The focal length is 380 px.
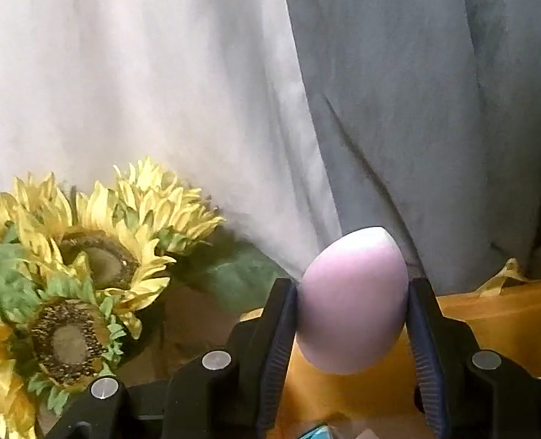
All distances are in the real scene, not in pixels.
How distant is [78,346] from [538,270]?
38.5cm

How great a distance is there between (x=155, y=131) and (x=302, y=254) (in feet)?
0.569

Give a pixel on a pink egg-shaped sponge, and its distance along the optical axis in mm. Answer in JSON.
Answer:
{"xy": [352, 304], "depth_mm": 106}

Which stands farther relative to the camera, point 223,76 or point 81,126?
point 81,126

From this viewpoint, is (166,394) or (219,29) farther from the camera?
(219,29)

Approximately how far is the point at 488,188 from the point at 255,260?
0.687 feet

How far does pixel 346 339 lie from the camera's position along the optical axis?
0.365 feet

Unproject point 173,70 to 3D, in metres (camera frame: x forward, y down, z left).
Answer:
(0.283, -0.115, 0.081)

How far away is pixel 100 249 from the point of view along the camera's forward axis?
24.9cm

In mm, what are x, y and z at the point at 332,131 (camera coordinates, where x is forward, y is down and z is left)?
(357, -84, -58)

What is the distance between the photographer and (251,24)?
0.986 ft

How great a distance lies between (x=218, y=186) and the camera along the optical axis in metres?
0.321

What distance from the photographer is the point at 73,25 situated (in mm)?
286

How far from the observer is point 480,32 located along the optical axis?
0.750ft

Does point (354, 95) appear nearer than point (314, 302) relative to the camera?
No

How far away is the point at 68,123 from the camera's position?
314 millimetres

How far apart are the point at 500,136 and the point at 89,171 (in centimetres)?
36.0

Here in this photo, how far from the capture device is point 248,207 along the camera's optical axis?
1.067 feet
